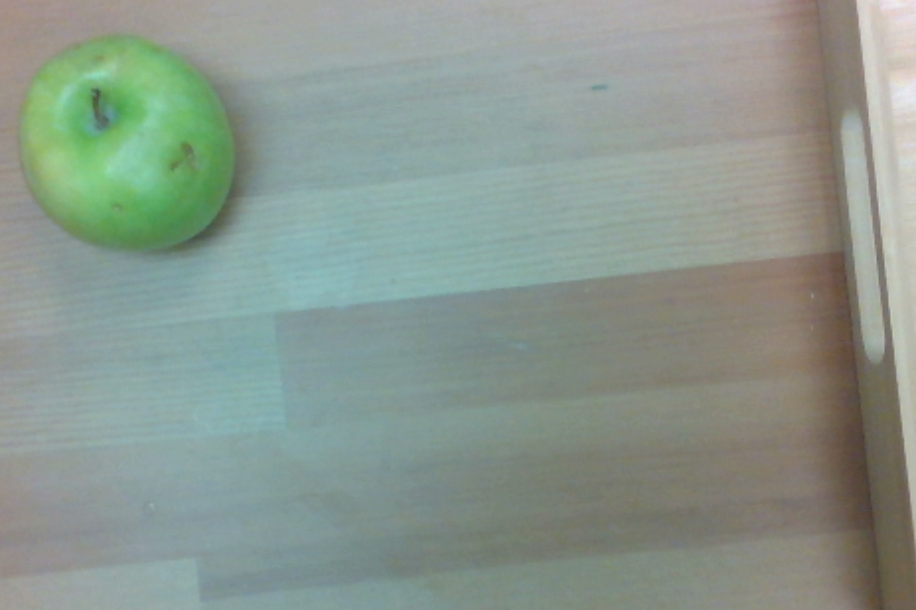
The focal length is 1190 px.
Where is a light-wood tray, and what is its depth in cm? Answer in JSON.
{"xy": [867, 287], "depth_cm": 41.6}
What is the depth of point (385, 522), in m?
0.44
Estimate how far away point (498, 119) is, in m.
0.44
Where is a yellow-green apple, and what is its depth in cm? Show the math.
Pixel: (127, 145)
Edges: (20, 143), (233, 143)
Size in pixels = 233 − 20 = 213 px
True size ≈ 7.0 cm
Distance = focal length × true size / size in pixels = 1190 × 7.0 / 213 = 39.1 cm
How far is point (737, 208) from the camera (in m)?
0.44
